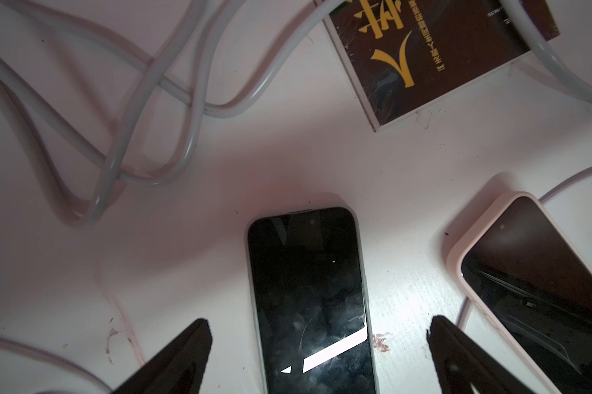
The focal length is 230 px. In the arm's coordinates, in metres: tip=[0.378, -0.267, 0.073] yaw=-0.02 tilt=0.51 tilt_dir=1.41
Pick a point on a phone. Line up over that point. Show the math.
Phone: pixel (305, 264)
Going straight down, the gripper lands at: (314, 286)
Error right in the picture: about -0.005 m
Error up in the picture: about 0.013 m
Picture right, in the arm's axes = (cos(yaw), sin(yaw)) = (cos(-0.02), sin(-0.02)) = (1.000, -0.020)
Picture up, in the arm's axes = (-sin(yaw), cos(yaw)) = (0.020, 1.000)
Move = error right * picture right + error up * picture up = -0.005 * (1.000, -0.020) + 0.013 * (0.020, 1.000) = (-0.005, 0.013) m
Goal = tip + move = (0.378, -0.267) + (-0.005, 0.013) = (0.373, -0.254) m
Length of the move = sqrt((-0.005)^2 + 0.013^2) = 0.014 m
Lined up before the move (within 0.02 m)? 0.014 < 0.02, so yes
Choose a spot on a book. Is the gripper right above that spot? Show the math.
Book: pixel (413, 48)
Going straight down, the gripper lands at: (314, 286)
Error right in the picture: about 0.066 m
Error up in the picture: about 0.145 m
Picture right, in the arm's axes = (cos(yaw), sin(yaw)) = (cos(-0.02), sin(-0.02)) = (1.000, -0.020)
Picture up, in the arm's axes = (-sin(yaw), cos(yaw)) = (0.020, 1.000)
Move = error right * picture right + error up * picture up = 0.066 * (1.000, -0.020) + 0.145 * (0.020, 1.000) = (0.069, 0.144) m
Goal = tip + move = (0.378, -0.267) + (0.069, 0.144) = (0.447, -0.123) m
Length of the move = sqrt(0.069^2 + 0.144^2) = 0.160 m
Lined up (within 0.02 m)? 0.160 >= 0.02, so no
